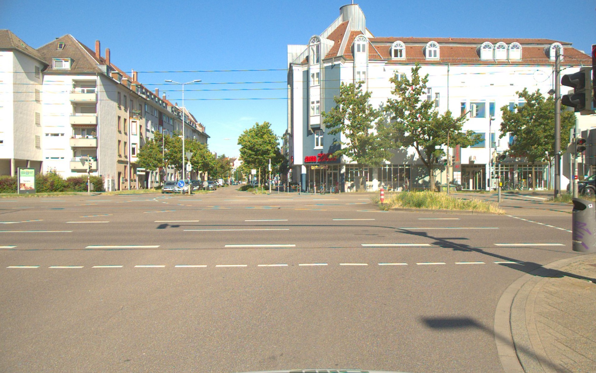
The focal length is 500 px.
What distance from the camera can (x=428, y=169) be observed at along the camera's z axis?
170 feet

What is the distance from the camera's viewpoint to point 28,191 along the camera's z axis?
4363cm

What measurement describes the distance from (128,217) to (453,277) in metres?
14.1

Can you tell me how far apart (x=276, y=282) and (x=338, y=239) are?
4.77 metres

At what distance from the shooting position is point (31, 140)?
58454 mm

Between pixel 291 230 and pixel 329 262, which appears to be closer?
pixel 329 262

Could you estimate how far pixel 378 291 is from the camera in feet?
22.2

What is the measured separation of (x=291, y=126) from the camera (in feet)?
194

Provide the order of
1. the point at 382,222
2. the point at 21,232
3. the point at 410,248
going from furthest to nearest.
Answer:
the point at 382,222
the point at 21,232
the point at 410,248

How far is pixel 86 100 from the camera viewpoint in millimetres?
61144

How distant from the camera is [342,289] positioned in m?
6.70

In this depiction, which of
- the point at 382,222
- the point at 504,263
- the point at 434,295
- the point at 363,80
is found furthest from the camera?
the point at 363,80

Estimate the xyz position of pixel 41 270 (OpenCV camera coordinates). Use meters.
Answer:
(-4.21, 1.33, 8.08)

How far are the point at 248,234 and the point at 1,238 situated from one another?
6.06 metres

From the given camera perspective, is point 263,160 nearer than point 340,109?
No

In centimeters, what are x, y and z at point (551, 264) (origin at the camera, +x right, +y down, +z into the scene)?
(424, 131, 855)

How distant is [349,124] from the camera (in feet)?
152

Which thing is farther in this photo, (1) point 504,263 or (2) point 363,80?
(2) point 363,80

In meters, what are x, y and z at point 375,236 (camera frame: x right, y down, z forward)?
(1.77, 1.24, 12.32)

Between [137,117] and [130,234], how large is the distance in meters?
67.1

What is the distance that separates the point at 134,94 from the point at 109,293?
7454 centimetres

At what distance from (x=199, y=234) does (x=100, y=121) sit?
54634 mm

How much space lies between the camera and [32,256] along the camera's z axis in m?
9.74
